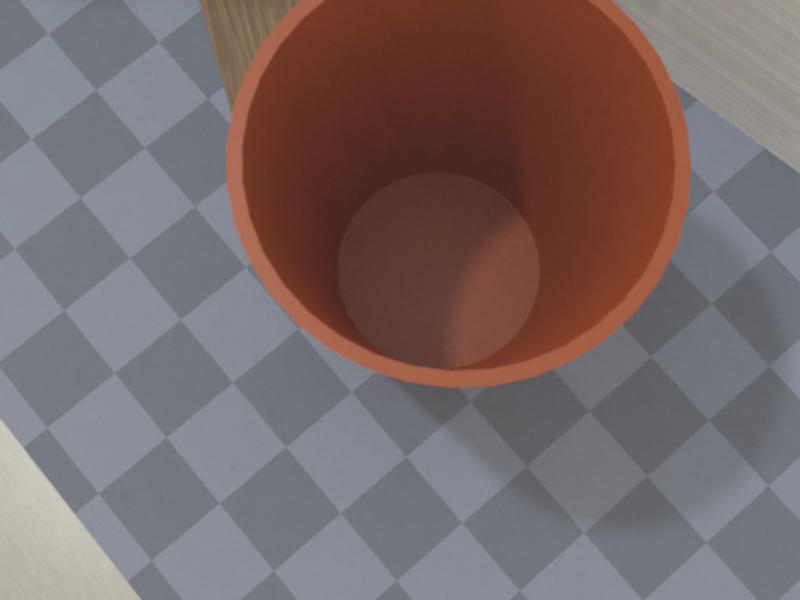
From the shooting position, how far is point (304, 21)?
0.681 feet

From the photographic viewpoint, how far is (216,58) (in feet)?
1.010

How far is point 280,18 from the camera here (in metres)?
0.310

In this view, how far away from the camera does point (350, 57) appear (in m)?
0.230

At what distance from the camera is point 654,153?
0.211 meters

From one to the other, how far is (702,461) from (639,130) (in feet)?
0.358

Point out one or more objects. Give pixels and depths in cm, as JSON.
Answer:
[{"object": "cup", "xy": [458, 180], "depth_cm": 29.7}]

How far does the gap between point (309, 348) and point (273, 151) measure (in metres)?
0.083

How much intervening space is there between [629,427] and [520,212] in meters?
0.065

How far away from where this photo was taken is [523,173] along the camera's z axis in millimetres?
278

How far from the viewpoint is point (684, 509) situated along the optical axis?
11.16 inches

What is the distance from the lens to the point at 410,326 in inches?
11.37

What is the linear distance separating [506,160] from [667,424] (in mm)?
83

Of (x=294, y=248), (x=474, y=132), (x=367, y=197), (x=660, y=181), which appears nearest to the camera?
(x=660, y=181)

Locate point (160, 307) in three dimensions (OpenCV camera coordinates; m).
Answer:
(-0.066, 0.002, 0.294)

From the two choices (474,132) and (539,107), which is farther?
(474,132)

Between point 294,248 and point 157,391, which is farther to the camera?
point 157,391

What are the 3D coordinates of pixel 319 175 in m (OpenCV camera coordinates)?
(-0.019, -0.030, 0.256)
